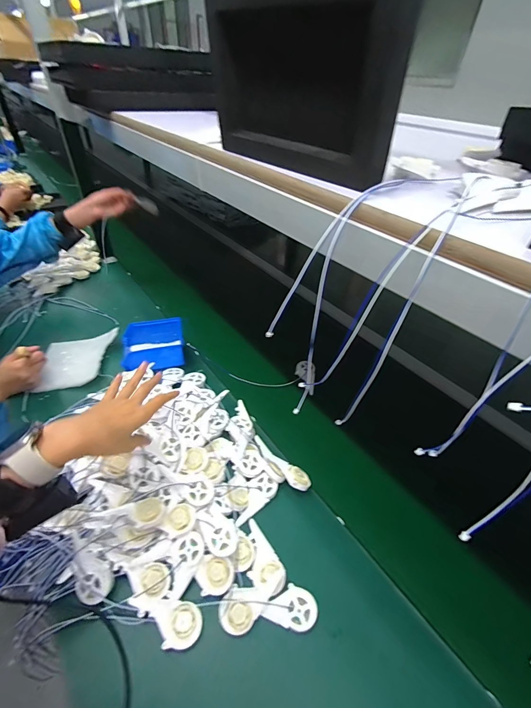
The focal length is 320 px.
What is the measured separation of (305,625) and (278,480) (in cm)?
18.8

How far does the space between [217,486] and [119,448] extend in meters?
0.18

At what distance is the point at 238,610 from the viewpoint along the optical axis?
1.331 feet

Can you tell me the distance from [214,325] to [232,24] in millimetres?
1105

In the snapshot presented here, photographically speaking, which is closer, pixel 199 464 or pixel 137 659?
pixel 137 659

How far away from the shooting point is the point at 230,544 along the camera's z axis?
44.3 centimetres

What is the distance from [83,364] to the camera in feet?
2.37

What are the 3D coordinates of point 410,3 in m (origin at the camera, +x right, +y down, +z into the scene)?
(0.095, -0.230, 0.209)

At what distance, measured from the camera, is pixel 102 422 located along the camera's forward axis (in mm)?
368

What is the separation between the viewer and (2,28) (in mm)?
1375

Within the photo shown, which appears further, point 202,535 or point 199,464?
point 199,464

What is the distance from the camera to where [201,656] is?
1.277 ft

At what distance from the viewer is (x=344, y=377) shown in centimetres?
70.0

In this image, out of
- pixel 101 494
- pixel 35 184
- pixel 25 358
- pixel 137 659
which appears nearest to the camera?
pixel 137 659

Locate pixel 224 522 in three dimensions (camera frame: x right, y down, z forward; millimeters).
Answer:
(-61, 246, 466)

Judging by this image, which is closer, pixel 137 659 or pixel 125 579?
pixel 137 659

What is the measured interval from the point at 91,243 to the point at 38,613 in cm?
110.8

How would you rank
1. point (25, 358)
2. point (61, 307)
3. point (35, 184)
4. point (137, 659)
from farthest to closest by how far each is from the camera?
point (35, 184) > point (61, 307) > point (25, 358) > point (137, 659)

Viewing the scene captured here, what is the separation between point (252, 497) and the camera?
1.701 ft

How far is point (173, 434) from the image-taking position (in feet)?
1.75

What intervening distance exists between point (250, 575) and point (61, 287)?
0.95m

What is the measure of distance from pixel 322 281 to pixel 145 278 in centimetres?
100.8

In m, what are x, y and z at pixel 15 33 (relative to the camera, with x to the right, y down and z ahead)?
(-1.110, -1.423, 1.417)
